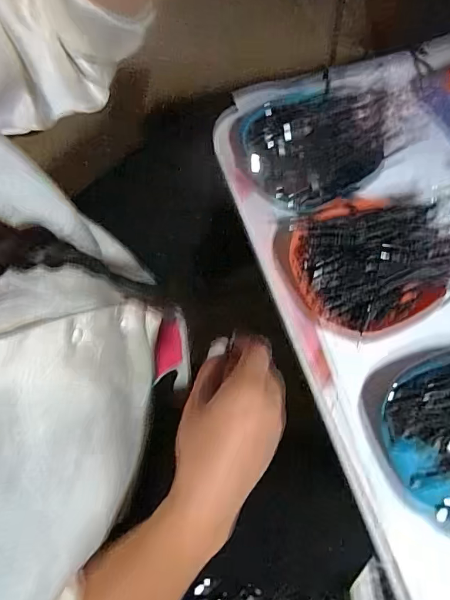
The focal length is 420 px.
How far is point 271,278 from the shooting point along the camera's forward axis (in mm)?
448

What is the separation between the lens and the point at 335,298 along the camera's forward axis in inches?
16.18

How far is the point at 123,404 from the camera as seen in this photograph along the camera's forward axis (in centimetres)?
33.8

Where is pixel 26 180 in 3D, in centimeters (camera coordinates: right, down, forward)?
(-13.3, -8.0, 27.2)

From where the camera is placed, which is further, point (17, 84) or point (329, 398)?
point (329, 398)

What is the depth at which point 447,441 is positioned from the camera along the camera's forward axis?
1.246 ft

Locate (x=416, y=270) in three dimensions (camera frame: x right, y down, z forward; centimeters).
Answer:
(18.3, -2.8, 40.1)

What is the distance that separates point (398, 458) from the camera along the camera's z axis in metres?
0.386

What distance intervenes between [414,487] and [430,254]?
21.3cm

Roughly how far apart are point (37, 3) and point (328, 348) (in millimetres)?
360

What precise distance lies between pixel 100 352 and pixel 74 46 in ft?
0.727

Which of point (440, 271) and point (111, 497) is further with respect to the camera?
point (440, 271)

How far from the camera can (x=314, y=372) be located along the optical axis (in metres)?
0.417

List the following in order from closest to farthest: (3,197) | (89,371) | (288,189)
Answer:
(3,197)
(89,371)
(288,189)

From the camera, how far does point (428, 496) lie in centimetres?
37.9

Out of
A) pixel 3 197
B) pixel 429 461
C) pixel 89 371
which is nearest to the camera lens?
pixel 3 197

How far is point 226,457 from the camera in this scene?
30.4 cm

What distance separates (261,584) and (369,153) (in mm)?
575

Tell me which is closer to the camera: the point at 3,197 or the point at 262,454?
the point at 3,197

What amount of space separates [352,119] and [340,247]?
0.149 m

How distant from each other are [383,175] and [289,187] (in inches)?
3.95

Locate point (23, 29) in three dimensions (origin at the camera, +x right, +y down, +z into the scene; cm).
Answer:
(-12.9, -17.3, 25.7)

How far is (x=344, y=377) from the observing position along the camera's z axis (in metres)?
0.409
